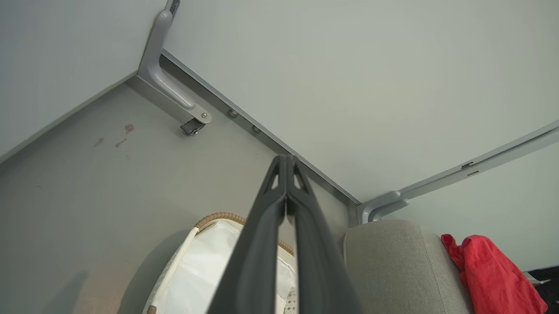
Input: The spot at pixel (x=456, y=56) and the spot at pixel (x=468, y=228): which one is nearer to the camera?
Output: Going with the spot at pixel (x=456, y=56).
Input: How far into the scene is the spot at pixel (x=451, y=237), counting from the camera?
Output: Looks like 0.527 m.
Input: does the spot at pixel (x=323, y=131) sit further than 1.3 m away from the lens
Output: no
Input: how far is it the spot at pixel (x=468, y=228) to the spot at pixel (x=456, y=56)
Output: Straight line: 0.815 m.
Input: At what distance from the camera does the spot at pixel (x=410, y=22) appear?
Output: Estimated at 0.463 m.
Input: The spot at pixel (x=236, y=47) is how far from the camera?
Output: 0.563 m from the camera.
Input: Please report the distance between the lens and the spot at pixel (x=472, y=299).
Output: The spot at pixel (x=472, y=299) sits about 0.416 m away.
